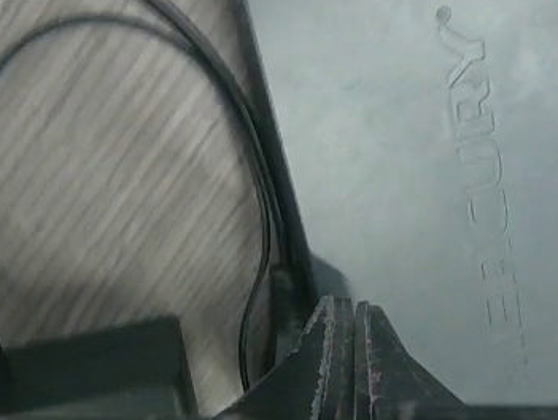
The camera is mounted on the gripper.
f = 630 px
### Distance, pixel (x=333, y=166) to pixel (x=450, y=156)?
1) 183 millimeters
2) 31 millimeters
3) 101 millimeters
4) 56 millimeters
2

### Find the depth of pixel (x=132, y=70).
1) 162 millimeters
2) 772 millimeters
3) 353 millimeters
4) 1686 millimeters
1

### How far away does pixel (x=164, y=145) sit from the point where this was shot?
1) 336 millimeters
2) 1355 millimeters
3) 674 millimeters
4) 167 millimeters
4

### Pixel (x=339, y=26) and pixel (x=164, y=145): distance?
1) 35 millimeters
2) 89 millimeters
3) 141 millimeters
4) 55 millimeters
4

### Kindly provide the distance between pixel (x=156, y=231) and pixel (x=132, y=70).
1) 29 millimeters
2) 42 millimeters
2

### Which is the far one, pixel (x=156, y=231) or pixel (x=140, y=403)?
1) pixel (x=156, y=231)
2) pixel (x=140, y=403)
1

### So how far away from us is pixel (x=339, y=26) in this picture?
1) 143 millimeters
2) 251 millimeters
1

